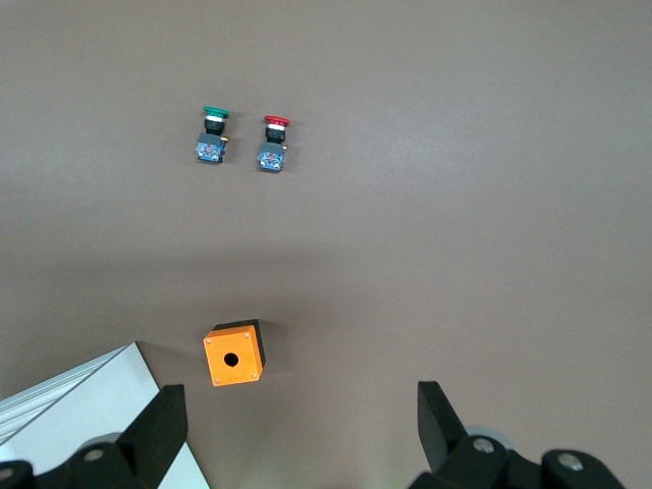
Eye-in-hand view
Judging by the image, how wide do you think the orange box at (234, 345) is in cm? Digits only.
8.6
